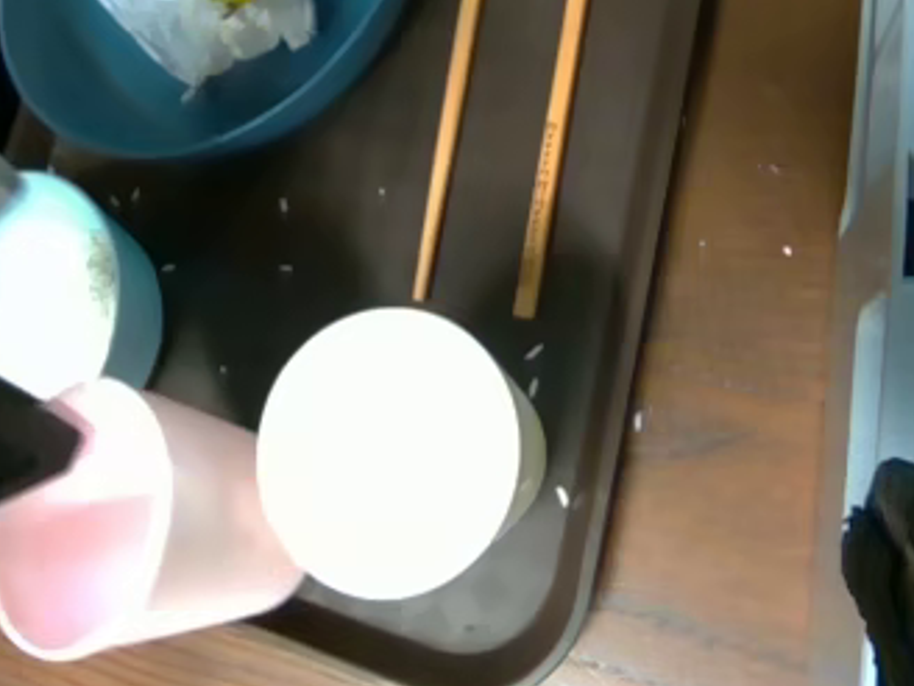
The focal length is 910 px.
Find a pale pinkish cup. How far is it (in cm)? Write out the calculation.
Position in the image: (82, 553)
Edge pixels: (95, 384), (157, 636)
Span in the image = √((157 − 95)² + (636 − 384)²) = 260 px
True span ≈ 7.6 cm
Depth = focal length × true span / span in the image = 910 × 7.6 / 260 = 26.6 cm
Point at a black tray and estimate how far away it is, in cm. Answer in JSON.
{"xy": [280, 271], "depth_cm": 36.6}
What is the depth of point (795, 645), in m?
0.27
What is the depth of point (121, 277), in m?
0.35
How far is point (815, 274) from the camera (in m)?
0.29
